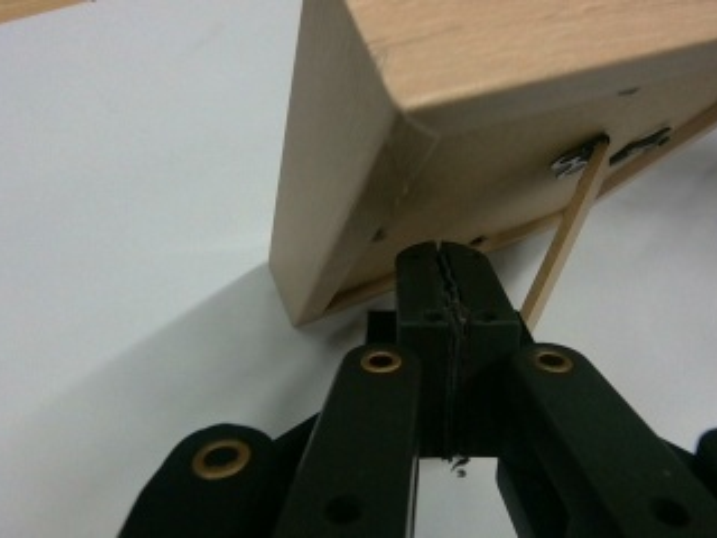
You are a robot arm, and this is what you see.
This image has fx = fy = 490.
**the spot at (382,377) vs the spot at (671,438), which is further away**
That would be the spot at (671,438).

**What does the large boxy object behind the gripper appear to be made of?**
Light-coloured wood

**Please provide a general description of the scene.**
A black gripper with brass-coloured rings at its joints extends into view from the bottom of the photo. Beyond it is a pale tan, box-like object with a thin strip projecting from its recessed side. The surface beneath is plain white, with a soft shadow falling to the left.

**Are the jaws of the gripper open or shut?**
Shut

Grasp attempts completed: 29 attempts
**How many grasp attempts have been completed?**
A total of 29 grasp attempts have been completed.

